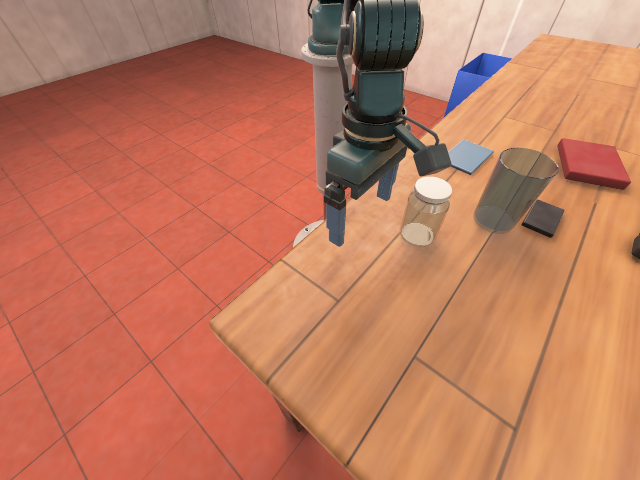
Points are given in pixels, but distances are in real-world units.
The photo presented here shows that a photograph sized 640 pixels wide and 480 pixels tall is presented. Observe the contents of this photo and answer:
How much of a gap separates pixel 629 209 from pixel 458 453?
0.594 m

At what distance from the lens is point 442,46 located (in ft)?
7.818

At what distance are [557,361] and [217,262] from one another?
54.20 inches

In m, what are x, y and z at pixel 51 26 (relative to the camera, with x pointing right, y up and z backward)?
(-2.667, 2.121, -2.894)

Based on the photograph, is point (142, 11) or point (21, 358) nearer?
point (21, 358)

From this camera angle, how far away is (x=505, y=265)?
0.489 meters

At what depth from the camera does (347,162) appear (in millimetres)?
306

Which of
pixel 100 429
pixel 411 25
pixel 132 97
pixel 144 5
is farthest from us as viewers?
pixel 144 5

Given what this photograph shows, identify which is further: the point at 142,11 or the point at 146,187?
the point at 142,11

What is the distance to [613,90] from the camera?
3.012ft

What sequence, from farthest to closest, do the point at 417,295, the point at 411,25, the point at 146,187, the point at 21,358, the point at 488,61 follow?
the point at 488,61 → the point at 146,187 → the point at 21,358 → the point at 417,295 → the point at 411,25

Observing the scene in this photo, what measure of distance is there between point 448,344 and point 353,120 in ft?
1.054

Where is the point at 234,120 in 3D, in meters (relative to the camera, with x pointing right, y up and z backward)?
(-0.720, 1.007, -2.455)

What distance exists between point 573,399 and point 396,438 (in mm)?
226

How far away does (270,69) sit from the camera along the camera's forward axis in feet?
10.496

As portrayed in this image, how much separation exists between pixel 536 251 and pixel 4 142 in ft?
11.352

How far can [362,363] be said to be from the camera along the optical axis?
0.389 metres

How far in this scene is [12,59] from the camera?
2804 millimetres

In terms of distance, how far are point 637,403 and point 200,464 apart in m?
1.108

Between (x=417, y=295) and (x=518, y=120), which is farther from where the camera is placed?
(x=518, y=120)

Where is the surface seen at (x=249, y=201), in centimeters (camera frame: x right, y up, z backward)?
(-43.1, 23.5, -178.0)

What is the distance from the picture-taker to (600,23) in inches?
69.72

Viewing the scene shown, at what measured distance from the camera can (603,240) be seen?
52.0 cm
